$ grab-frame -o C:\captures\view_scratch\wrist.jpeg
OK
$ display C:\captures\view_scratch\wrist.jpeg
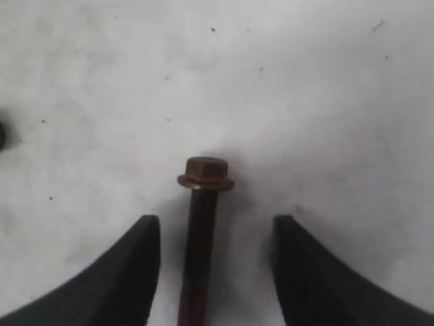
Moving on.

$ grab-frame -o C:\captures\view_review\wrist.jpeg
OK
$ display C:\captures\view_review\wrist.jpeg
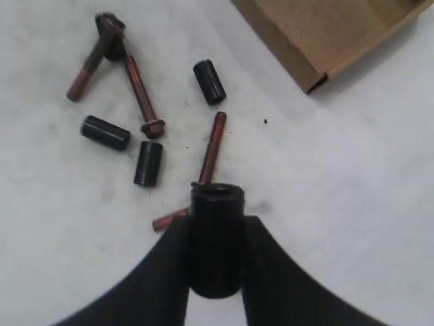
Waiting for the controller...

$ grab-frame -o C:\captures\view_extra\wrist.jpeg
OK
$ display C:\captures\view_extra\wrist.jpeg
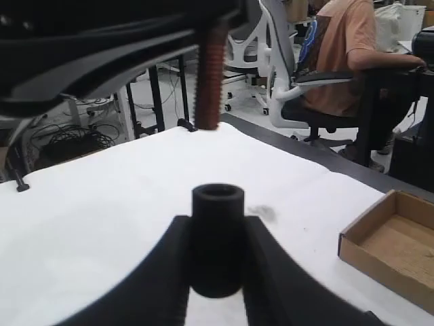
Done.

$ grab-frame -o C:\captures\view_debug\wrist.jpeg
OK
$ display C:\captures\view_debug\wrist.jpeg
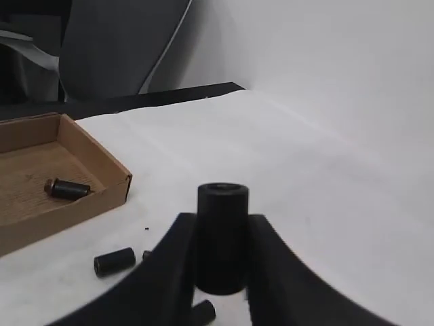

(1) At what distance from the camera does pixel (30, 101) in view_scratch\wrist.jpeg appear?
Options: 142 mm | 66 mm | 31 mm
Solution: 142 mm
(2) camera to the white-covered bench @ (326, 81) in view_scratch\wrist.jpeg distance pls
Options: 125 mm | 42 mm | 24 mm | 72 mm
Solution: 125 mm
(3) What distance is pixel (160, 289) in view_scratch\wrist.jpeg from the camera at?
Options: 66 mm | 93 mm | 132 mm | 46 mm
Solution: 132 mm
